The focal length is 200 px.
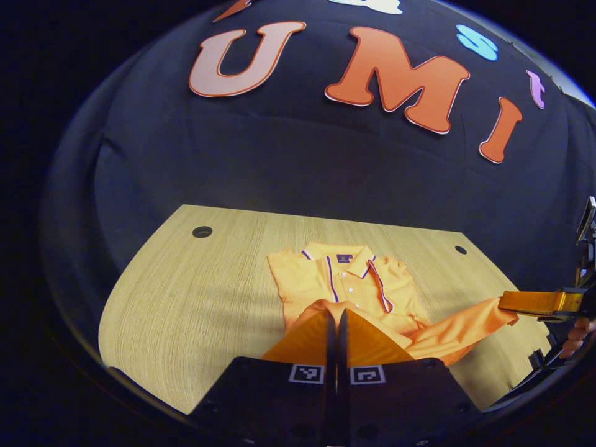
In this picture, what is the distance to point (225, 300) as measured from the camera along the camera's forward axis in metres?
0.308

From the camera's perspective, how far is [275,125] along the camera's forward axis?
0.436 metres

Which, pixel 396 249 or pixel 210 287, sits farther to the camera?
pixel 396 249

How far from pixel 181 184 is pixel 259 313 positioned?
0.480 meters

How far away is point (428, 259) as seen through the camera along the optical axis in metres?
0.467

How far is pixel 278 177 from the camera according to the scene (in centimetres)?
52.6

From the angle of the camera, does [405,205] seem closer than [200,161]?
No

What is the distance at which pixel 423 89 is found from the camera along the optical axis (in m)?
0.322

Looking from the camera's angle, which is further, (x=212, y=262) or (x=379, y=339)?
(x=212, y=262)

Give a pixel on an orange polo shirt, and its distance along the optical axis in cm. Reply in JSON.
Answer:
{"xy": [344, 279], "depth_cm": 37.8}

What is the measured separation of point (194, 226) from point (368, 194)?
1.658 ft

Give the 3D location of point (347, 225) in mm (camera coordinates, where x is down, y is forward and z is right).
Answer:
(7, 591, 150)

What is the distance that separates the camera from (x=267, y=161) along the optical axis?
498 millimetres

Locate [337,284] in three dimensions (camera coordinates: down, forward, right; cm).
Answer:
(13.4, 36.3, 7.3)

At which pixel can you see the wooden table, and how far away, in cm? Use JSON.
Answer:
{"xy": [188, 298], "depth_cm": 29.5}

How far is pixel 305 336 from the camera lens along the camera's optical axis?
9.8 centimetres

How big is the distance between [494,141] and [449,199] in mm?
316

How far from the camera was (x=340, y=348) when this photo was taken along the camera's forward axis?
83mm

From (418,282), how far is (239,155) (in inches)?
22.68
